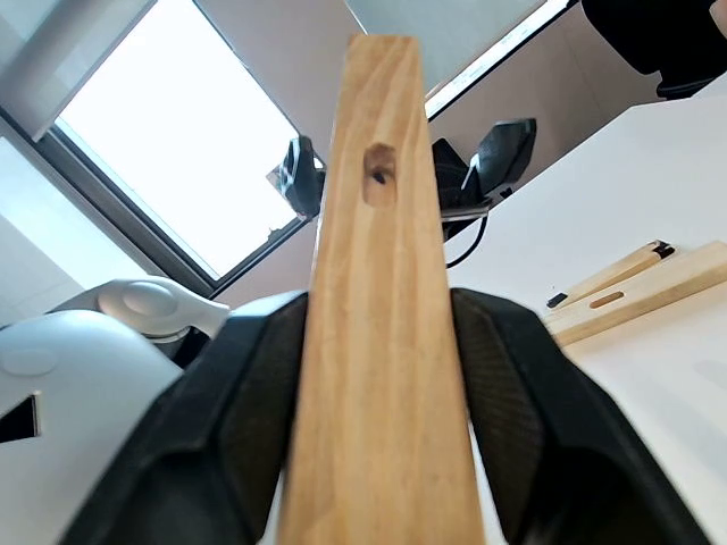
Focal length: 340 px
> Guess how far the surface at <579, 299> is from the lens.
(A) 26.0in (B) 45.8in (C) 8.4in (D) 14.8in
(D) 14.8in
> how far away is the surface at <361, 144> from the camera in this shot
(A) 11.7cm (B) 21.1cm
(A) 11.7cm
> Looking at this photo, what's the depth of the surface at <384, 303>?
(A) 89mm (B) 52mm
(A) 89mm
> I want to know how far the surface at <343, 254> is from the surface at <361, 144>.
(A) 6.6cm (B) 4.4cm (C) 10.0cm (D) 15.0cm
(B) 4.4cm
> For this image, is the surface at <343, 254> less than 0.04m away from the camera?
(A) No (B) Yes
(A) No
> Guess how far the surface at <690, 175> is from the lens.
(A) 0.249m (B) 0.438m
(B) 0.438m
